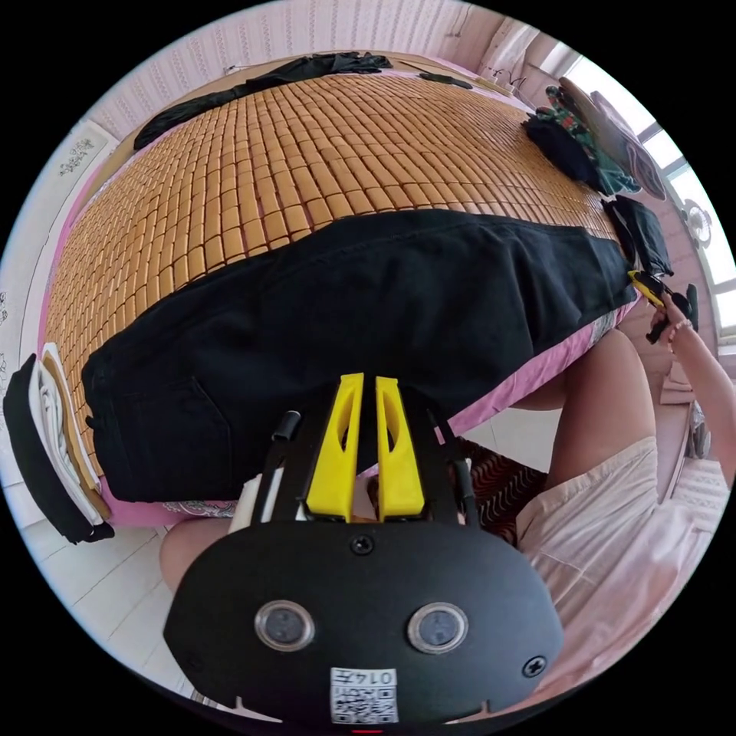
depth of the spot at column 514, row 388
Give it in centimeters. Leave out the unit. 24.6
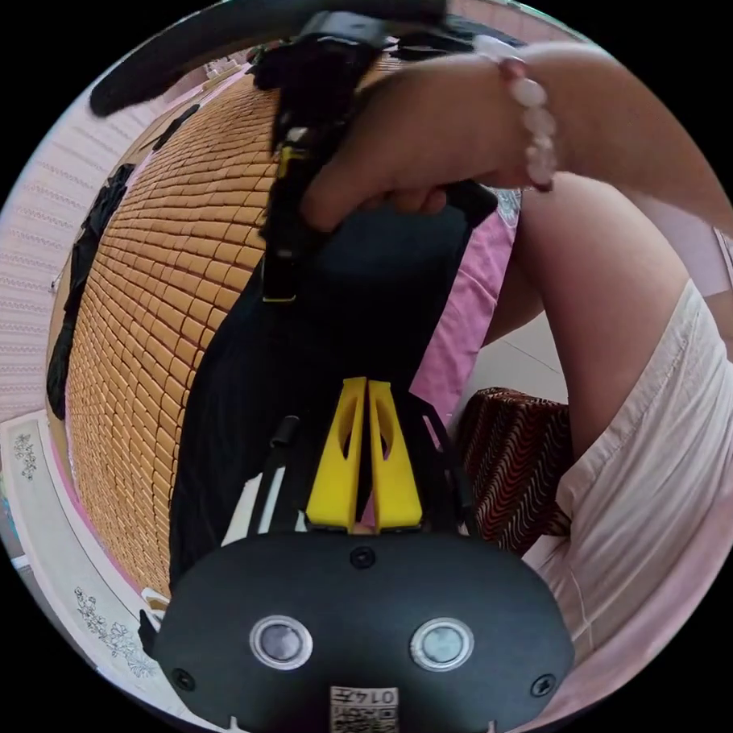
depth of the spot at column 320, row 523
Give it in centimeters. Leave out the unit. 5.7
